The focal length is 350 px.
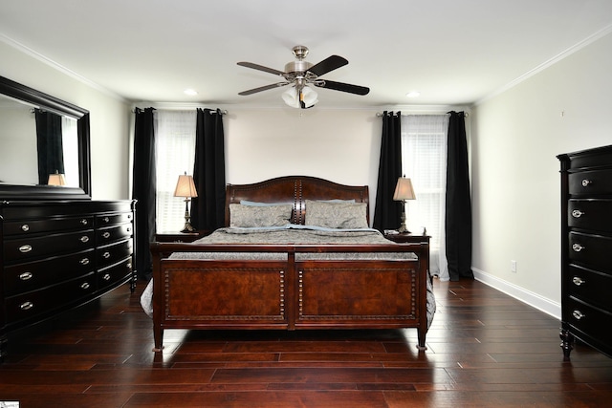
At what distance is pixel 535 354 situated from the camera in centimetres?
242

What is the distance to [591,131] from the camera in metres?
2.85

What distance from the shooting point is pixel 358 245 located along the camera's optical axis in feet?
8.09

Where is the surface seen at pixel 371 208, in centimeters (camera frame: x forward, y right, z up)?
(490, 93, -7)

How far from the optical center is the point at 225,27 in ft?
8.75

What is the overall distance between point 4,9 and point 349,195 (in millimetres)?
3810

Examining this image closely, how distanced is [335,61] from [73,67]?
281cm

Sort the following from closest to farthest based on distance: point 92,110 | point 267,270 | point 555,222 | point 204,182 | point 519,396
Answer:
1. point 519,396
2. point 267,270
3. point 555,222
4. point 92,110
5. point 204,182

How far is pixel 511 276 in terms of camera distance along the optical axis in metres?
3.93

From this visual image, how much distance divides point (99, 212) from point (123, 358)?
1524 millimetres

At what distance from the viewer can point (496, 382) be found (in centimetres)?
206

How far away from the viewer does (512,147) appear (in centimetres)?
391

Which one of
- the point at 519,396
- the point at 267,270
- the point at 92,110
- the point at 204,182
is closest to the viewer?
the point at 519,396

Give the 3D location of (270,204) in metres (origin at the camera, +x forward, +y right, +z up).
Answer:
(4.68, -0.49, 0.00)

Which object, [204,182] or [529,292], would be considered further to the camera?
[204,182]

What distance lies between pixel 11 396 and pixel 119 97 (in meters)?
3.67

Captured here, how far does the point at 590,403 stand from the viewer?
6.06 ft

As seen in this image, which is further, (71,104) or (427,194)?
(427,194)

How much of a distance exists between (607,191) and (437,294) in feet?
7.47

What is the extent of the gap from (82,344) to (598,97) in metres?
4.48

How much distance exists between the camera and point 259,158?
488 cm

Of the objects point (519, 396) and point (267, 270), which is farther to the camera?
point (267, 270)

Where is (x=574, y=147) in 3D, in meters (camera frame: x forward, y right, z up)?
(3.03, 2.35, 0.49)
